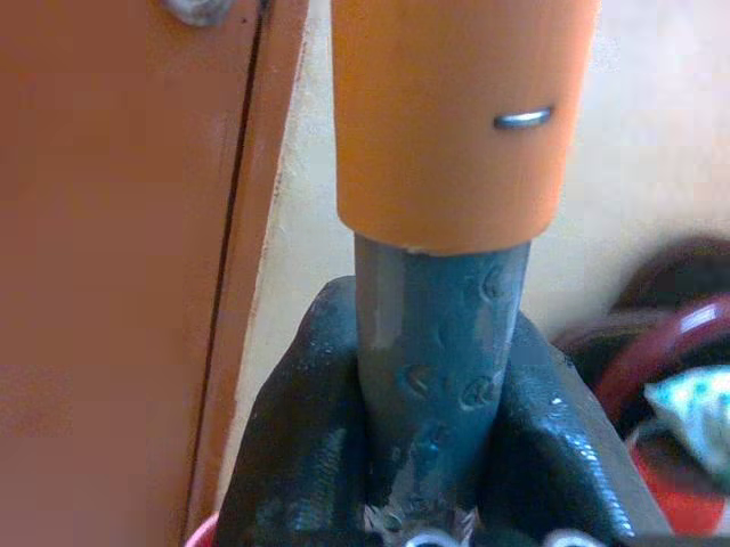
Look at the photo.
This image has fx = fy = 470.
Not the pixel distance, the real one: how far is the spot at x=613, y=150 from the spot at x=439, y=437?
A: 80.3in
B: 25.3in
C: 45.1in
B
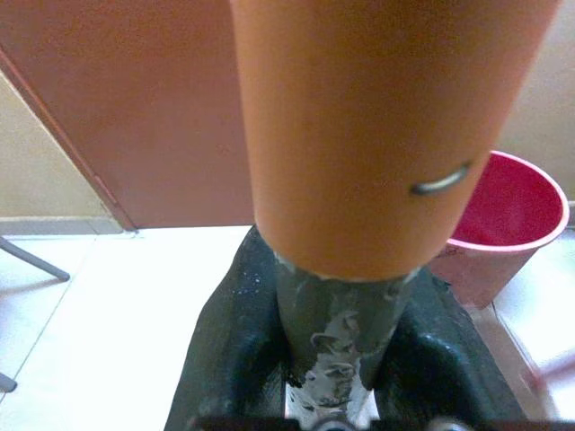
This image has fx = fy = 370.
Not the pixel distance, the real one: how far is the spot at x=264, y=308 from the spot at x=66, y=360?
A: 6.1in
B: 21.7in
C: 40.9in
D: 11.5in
C
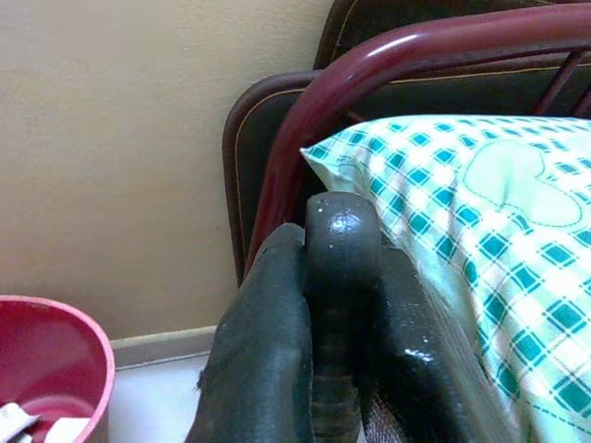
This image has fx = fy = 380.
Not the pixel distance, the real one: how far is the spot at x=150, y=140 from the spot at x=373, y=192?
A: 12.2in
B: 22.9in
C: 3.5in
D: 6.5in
A
